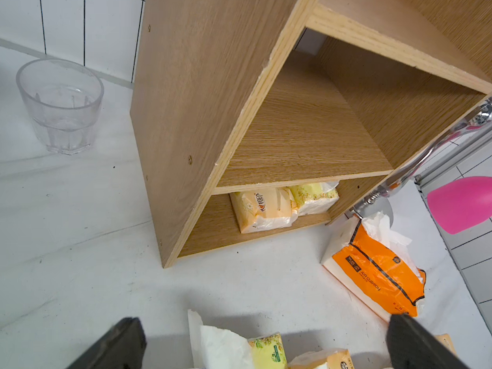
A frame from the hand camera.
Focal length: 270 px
[INFO] sideways move to the yellow pack seen at column 313, row 196 (centimeters): 9 to the right
[INFO] side shift to align with the pale orange pack seen at column 262, row 210 (centimeters): 1 to the right
[INFO] the yellow pack seen at column 313, row 196 along-axis offset from the jaw tips (centimeters): 31
